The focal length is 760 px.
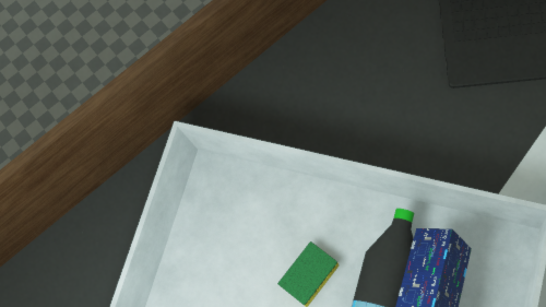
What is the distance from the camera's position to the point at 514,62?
4.146 feet

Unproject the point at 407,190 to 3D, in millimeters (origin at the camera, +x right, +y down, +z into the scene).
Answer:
(213, 59, 1189)

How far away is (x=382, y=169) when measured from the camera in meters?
1.138

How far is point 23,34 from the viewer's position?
2538mm

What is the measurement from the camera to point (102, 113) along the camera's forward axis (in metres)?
1.187

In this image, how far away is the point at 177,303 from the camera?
4.118ft

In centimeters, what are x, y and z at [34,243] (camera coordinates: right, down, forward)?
(-40.9, 15.4, 134.0)

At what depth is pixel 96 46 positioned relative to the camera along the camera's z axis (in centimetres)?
247.2

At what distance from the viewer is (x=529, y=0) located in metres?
1.293

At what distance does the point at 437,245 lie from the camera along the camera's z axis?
43.25 inches

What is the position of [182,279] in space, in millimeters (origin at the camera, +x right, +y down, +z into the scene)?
(-147, 207, 1266)

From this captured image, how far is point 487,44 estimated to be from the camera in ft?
4.211
